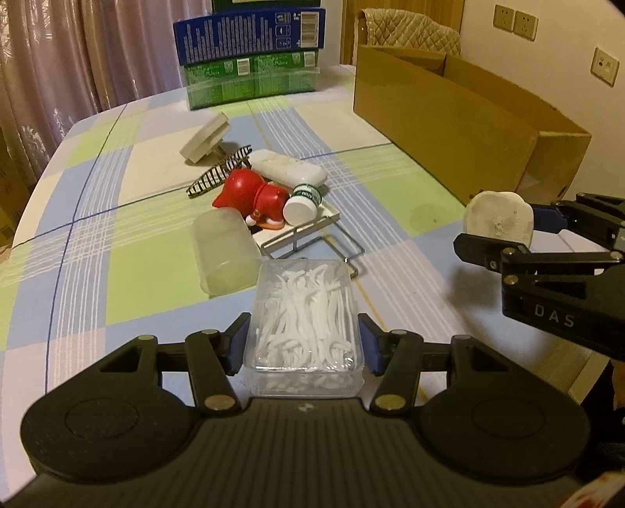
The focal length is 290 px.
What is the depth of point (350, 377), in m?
0.117
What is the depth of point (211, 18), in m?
0.366
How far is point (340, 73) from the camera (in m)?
0.659
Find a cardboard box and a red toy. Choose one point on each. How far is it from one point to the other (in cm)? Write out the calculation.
Cardboard box: at (478, 131), depth ≈ 24.9 cm
Red toy: at (259, 201), depth ≈ 26.7 cm
Offset across the image ≈ 23.8 cm
Depth offset = 26.7 - 24.9 = 1.8 cm
Distance = √(offset across the image² + depth offset²) = √(23.8² + 1.8²) = 23.9 cm
